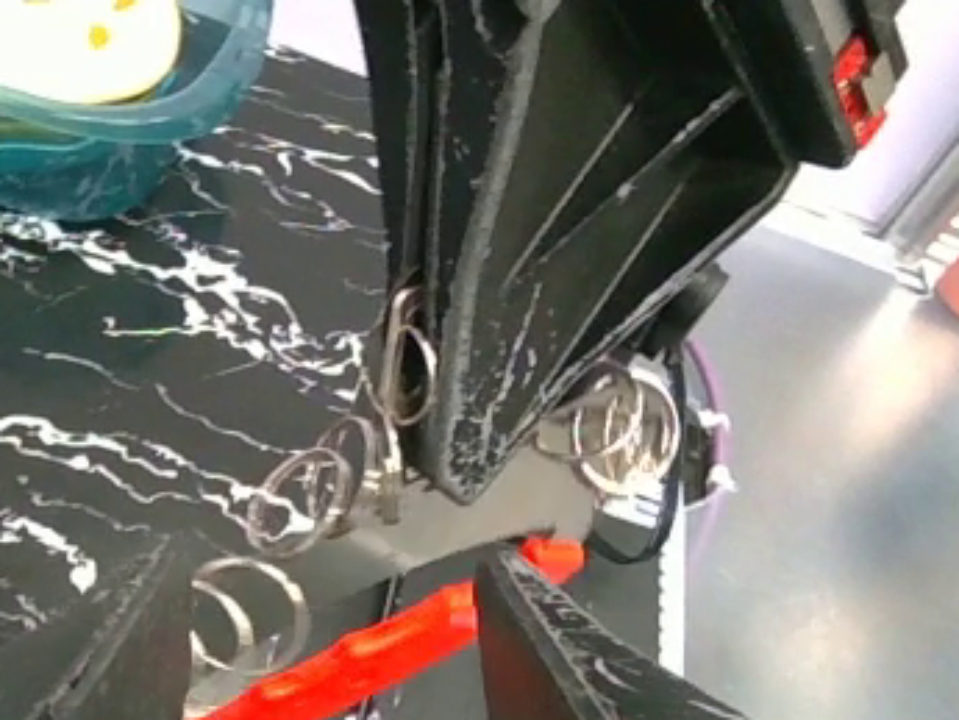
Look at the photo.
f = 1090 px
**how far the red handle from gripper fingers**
10.0 cm

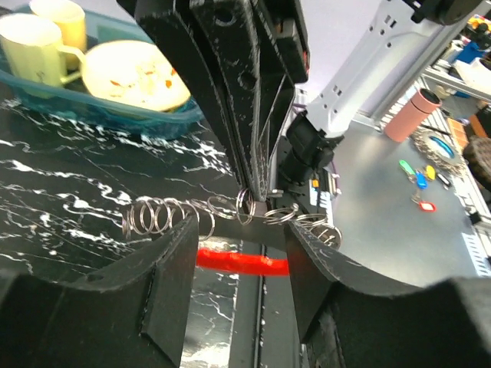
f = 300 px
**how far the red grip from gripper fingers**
9.0 cm

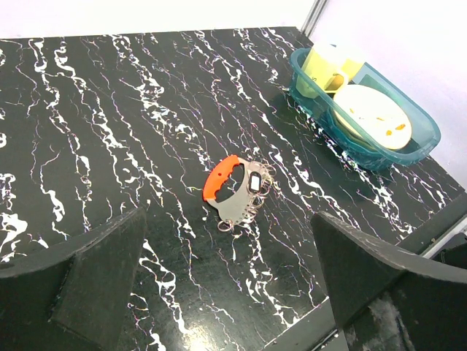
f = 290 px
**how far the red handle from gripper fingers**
35.8 cm

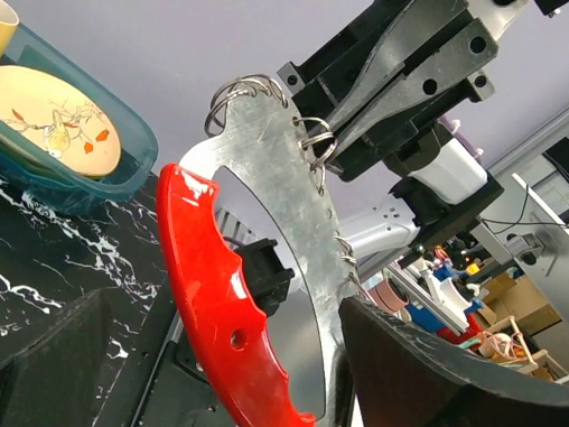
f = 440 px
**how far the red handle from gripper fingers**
3.1 cm

